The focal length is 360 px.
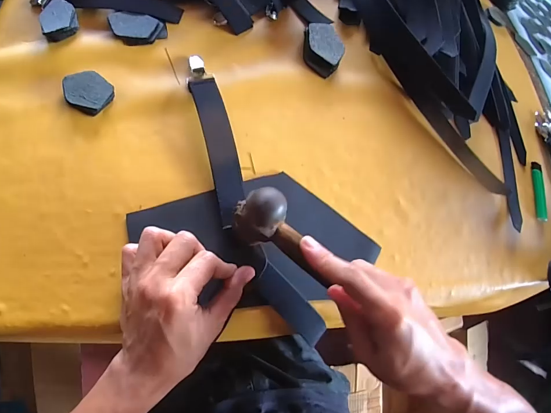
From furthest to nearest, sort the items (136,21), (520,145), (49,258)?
(520,145) → (136,21) → (49,258)

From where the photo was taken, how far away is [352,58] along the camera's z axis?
0.374 metres

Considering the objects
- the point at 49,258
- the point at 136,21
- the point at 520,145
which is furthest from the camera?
the point at 520,145

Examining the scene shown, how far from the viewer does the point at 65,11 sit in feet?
0.966

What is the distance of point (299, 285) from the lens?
1.008ft

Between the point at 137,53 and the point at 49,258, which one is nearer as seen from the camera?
the point at 49,258

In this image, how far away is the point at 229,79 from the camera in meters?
0.332

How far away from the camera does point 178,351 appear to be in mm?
229

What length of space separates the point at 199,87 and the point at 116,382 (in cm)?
26.7

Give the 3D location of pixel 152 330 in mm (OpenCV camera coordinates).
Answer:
(-84, 86, 227)

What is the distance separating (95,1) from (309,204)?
0.323m

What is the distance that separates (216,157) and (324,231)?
115 millimetres

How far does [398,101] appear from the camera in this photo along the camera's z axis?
37.9 centimetres

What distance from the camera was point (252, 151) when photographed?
32.5 centimetres

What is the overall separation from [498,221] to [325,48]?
27.6 cm

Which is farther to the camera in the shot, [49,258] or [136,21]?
[136,21]

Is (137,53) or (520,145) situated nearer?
(137,53)

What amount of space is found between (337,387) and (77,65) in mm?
519

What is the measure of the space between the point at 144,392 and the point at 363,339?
0.167 m

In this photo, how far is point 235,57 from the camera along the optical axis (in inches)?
13.43

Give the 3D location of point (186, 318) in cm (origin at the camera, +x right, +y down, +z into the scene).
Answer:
(-5.9, 7.6, 22.9)

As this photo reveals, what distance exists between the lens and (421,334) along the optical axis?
0.725ft

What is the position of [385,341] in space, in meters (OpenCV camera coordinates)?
(0.077, 0.085, 0.219)
